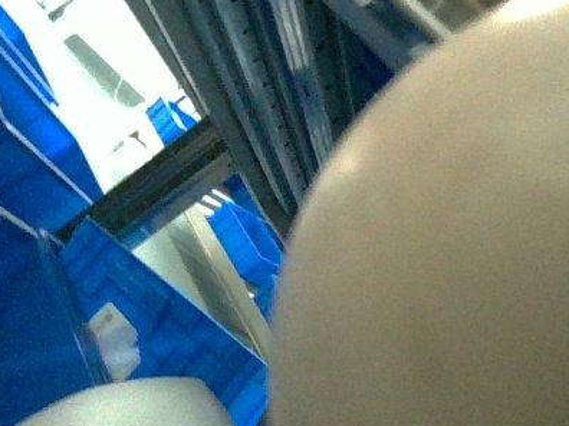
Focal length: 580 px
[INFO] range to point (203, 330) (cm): 76.2
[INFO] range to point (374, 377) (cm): 5.7
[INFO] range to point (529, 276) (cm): 4.9
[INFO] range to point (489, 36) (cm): 6.3
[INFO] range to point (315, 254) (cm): 6.8
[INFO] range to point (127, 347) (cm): 74.2
